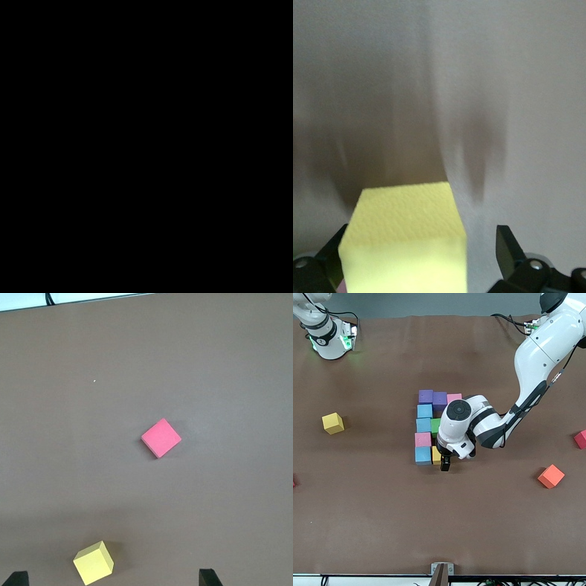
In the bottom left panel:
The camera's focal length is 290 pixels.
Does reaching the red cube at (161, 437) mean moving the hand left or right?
It's right for the red cube at (161, 437).
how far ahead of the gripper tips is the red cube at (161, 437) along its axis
That'd be 43.7 centimeters.
